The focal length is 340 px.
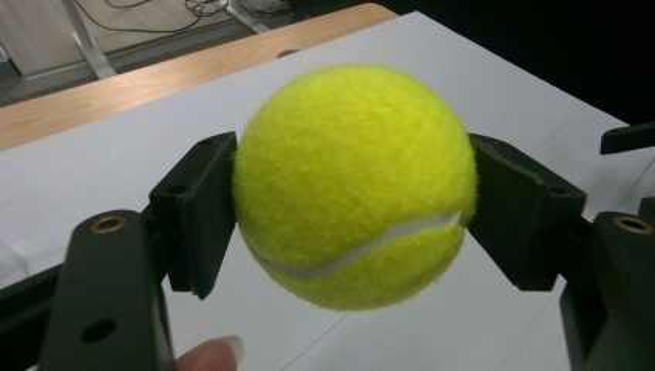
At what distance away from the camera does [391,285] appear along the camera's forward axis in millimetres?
82

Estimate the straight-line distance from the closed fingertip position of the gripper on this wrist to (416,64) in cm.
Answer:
41.5

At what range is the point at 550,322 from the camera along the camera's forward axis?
0.822ft

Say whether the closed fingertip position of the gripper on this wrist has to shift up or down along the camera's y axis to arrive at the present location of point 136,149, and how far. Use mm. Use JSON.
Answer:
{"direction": "up", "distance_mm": 30}

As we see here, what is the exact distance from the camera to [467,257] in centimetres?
27.8

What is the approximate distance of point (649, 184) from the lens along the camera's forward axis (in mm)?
358

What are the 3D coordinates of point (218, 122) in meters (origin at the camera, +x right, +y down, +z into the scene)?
(-0.114, -0.066, 0.351)

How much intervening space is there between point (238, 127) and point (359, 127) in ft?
0.96

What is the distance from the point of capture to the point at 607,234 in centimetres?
6.7

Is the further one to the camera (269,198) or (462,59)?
(462,59)

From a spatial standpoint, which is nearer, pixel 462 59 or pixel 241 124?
pixel 241 124

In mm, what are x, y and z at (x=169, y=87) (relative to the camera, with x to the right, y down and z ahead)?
(-198, -123, 417)

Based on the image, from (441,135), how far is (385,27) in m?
0.51

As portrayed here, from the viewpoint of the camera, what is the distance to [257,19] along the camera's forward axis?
1.88 metres

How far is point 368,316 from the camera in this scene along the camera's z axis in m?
0.24

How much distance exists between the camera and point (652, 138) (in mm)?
298

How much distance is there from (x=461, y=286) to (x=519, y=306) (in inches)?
1.82

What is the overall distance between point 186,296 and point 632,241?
0.24 meters

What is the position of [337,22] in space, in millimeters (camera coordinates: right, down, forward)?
(17, -278, 570)

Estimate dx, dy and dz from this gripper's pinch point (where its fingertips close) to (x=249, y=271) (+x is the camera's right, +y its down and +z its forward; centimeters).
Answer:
(-6.3, 6.8, 14.2)

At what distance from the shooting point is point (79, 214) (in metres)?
0.27

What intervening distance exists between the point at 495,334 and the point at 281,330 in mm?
153

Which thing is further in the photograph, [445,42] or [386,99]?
[445,42]

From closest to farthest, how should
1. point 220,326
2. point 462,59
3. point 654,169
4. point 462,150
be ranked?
point 462,150
point 220,326
point 654,169
point 462,59

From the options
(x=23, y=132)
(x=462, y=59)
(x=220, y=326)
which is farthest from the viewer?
(x=462, y=59)

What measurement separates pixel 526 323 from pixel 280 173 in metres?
0.25

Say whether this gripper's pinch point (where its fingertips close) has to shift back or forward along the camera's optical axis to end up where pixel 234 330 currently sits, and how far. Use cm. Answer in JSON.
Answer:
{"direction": "forward", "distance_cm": 11.4}
